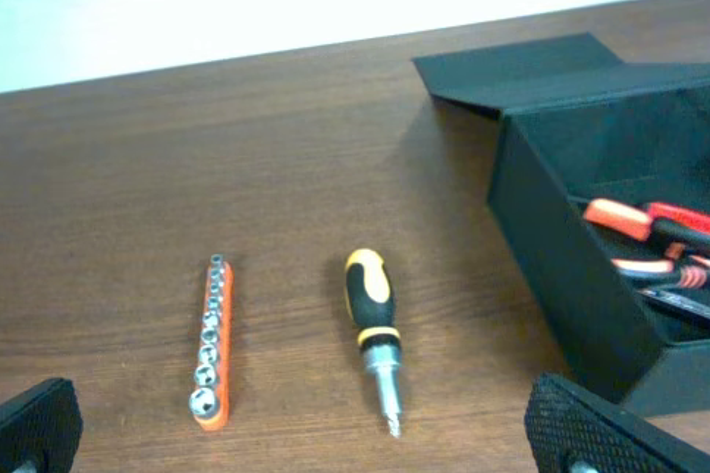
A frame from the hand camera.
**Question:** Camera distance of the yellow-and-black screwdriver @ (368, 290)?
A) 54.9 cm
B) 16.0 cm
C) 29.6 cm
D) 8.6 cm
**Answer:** C)

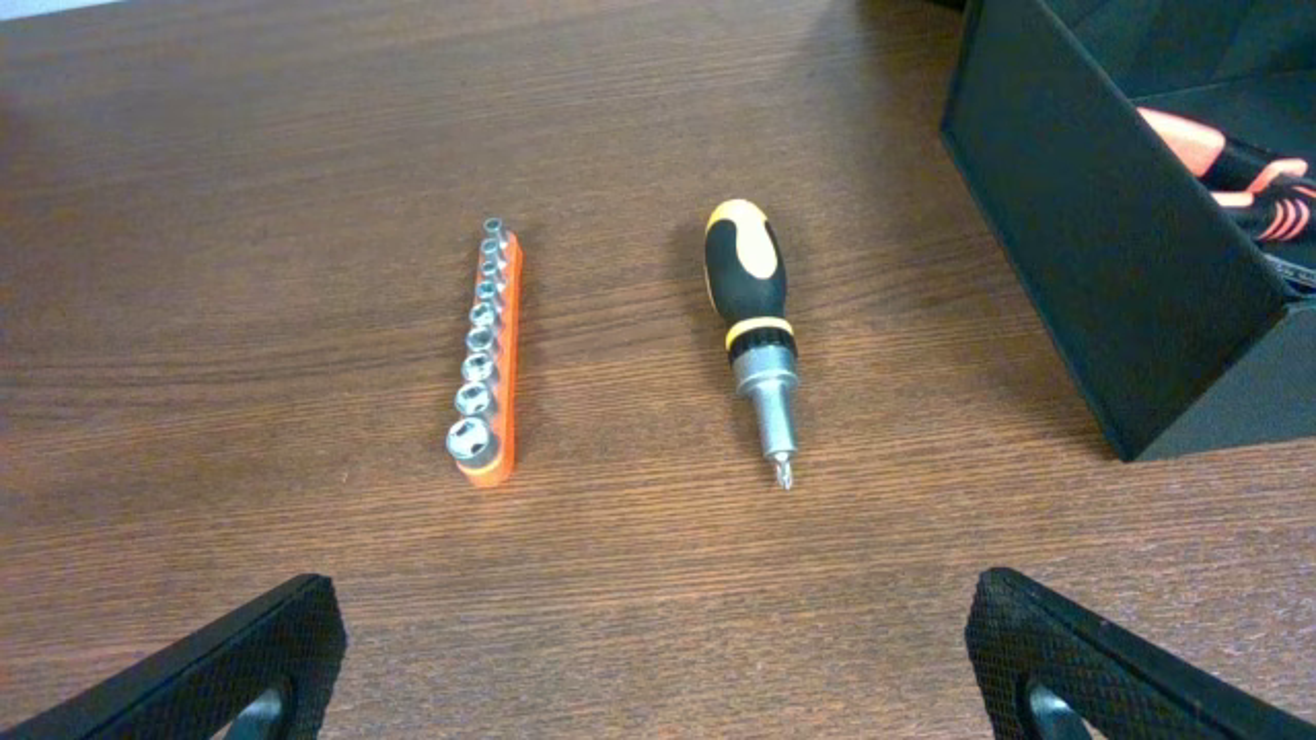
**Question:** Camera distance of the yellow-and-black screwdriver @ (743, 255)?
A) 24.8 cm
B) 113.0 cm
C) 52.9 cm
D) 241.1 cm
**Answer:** A)

